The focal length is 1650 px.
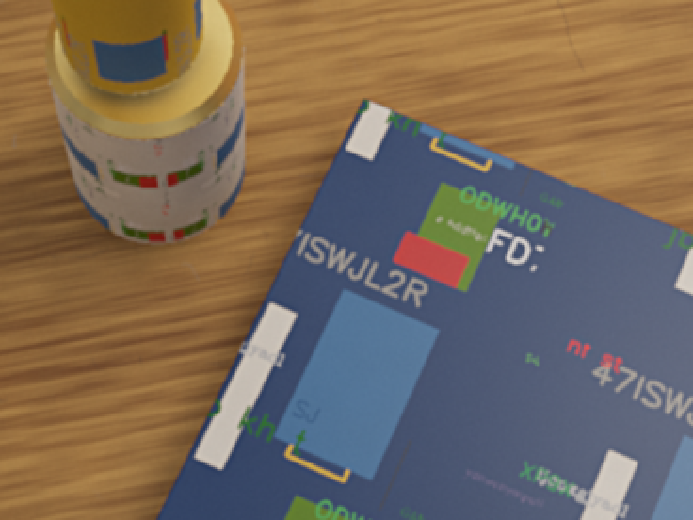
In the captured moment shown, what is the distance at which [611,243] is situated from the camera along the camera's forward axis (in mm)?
680

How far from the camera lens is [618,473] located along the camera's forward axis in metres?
0.644

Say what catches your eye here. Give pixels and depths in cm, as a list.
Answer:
- can [159,138]: 60.5 cm
- box [505,447]: 64.6 cm

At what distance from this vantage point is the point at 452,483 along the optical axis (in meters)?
0.639

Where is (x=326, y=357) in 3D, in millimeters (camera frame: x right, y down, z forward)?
(-8, 39, 656)

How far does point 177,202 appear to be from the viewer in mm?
661

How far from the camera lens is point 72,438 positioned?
0.669 metres

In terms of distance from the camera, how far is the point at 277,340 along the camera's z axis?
25.88 inches

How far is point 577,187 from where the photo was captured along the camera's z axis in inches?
27.12

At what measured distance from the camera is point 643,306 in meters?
0.671
